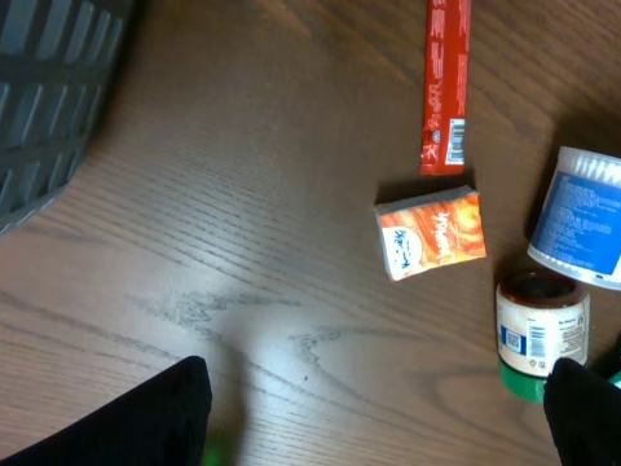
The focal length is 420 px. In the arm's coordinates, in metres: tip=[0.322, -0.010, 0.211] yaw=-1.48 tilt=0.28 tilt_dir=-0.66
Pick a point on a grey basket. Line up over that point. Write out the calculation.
Grey basket: pixel (36, 44)
Going straight down, the gripper lands at: (314, 203)
Error right in the picture ≈ -0.105 m
Error up in the picture ≈ 0.083 m
Picture right, in the arm's axes = (cos(yaw), sin(yaw)) = (cos(-1.48), sin(-1.48)) = (0.091, -0.996)
Picture up, in the arm's axes = (-sin(yaw), cos(yaw)) = (0.996, 0.091)
Move = error right * picture right + error up * picture up = -0.105 * (0.091, -0.996) + 0.083 * (0.996, 0.091) = (0.073, 0.112) m
New position = tip + move = (0.322, -0.010) + (0.073, 0.112) = (0.395, 0.102) m
Distance to move = sqrt(0.073^2 + 0.112^2) = 0.134 m
Lined up before moving (within 0.02 m)? 0.134 >= 0.02, so no
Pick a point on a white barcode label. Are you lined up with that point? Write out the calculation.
White barcode label: pixel (456, 123)
Going straight down, the gripper lands at: (314, 203)
Error right in the picture ≈ 0.100 m
Error up in the picture ≈ 0.057 m
Picture right, in the arm's axes = (cos(yaw), sin(yaw)) = (cos(-1.48), sin(-1.48)) = (0.091, -0.996)
Picture up, in the arm's axes = (-sin(yaw), cos(yaw)) = (0.996, 0.091)
Move = error right * picture right + error up * picture up = 0.100 * (0.091, -0.996) + 0.057 * (0.996, 0.091) = (0.066, -0.094) m
New position = tip + move = (0.322, -0.010) + (0.066, -0.094) = (0.388, -0.104) m
Distance to move = sqrt(0.066^2 + (-0.094)^2) = 0.115 m
Lined up (within 0.02 m)? 0.115 >= 0.02, so no
